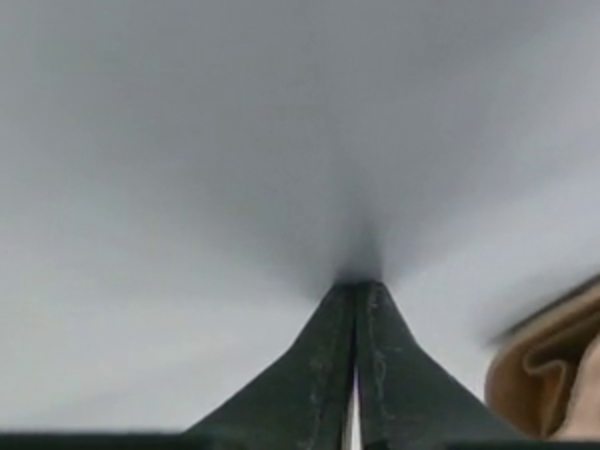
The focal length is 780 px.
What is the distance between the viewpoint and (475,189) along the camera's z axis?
12.7cm

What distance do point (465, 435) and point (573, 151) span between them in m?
0.062

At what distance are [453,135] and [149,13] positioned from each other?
0.048m

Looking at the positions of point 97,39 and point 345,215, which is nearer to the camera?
point 97,39

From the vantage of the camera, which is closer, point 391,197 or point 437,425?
point 437,425

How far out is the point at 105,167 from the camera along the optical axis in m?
0.116

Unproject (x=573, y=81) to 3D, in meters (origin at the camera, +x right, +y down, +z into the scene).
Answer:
(0.039, -0.021, 0.109)

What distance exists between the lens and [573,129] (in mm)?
117

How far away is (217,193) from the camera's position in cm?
12.3

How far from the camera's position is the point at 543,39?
0.102m

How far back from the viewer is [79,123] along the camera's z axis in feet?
0.358

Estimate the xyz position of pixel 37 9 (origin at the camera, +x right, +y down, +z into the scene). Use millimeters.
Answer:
(-31, -26, 94)

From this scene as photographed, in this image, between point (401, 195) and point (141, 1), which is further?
point (401, 195)

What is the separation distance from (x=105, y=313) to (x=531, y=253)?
0.080 metres

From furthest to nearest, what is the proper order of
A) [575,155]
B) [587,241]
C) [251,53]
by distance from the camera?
[587,241]
[575,155]
[251,53]

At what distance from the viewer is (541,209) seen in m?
0.134

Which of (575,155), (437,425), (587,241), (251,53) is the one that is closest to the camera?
(437,425)

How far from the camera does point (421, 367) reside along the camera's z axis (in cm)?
9.8

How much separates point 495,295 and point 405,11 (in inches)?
3.00

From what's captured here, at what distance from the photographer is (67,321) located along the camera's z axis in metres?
0.149

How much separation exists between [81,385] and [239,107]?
8.7 cm

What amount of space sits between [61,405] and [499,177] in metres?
0.109

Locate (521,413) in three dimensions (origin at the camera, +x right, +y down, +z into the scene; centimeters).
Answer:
(4.5, 3.8, 15.6)
